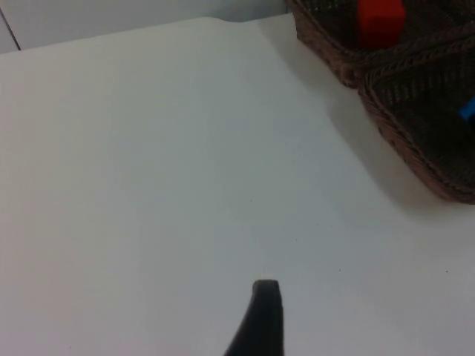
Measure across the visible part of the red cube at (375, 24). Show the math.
Real size ≈ 5.6 cm
Opposite edges: (358, 24), (404, 24)
Size in pixels = 404 - 358 = 46 px
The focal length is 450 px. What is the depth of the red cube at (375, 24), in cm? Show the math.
Depth = focal length × real size / size in pixels = 450 × 5.6 / 46 = 54.8 cm
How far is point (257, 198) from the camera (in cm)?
50.2
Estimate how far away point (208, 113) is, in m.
0.576
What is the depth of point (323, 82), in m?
0.606
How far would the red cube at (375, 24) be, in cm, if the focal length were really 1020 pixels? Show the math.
Depth = focal length × real size / size in pixels = 1020 × 5.6 / 46 = 124.2 cm
